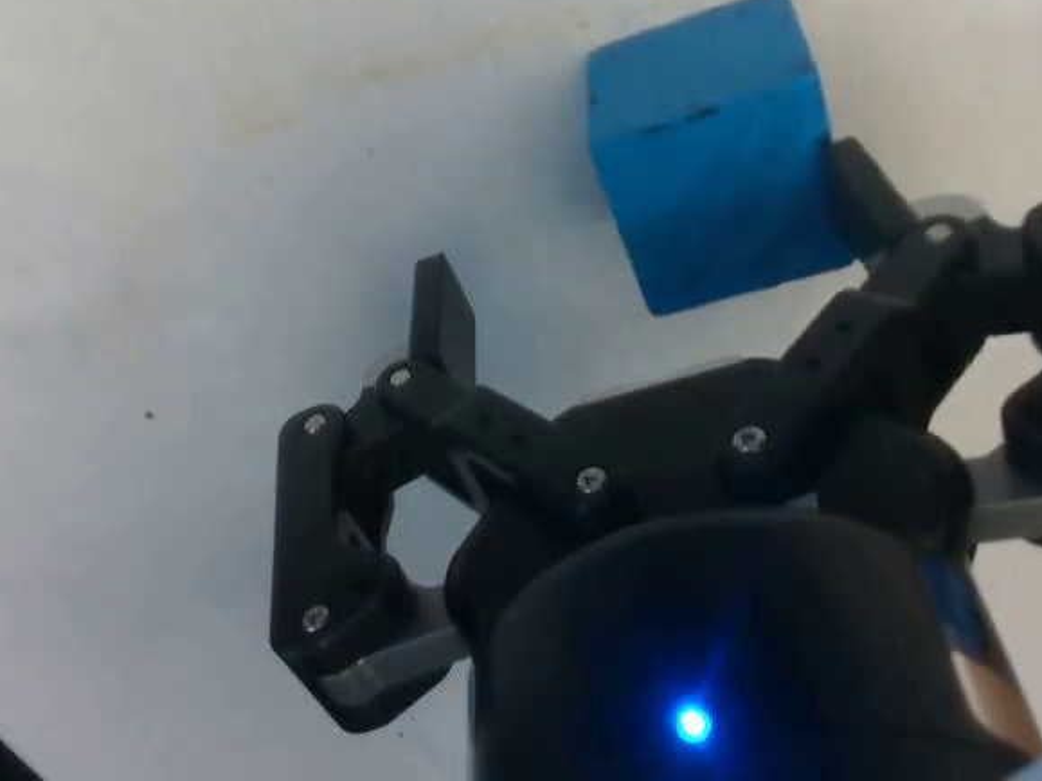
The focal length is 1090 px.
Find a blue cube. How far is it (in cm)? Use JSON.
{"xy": [709, 146], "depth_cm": 22.3}
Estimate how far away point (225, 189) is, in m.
0.306
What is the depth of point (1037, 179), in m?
0.287
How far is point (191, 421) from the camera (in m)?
0.360
